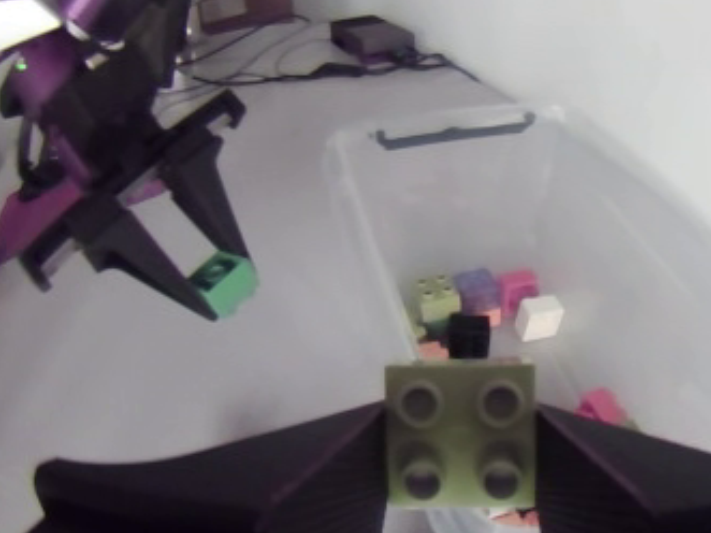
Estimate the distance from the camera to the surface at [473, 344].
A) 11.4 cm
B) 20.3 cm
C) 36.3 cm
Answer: C
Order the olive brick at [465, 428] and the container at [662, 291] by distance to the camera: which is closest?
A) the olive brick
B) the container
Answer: A
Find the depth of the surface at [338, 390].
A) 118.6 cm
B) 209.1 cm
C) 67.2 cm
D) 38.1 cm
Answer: D
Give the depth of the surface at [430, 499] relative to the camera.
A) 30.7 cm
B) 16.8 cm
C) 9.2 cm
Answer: C
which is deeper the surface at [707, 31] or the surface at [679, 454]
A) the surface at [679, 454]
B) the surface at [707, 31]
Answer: B
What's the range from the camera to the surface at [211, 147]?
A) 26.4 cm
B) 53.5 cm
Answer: A
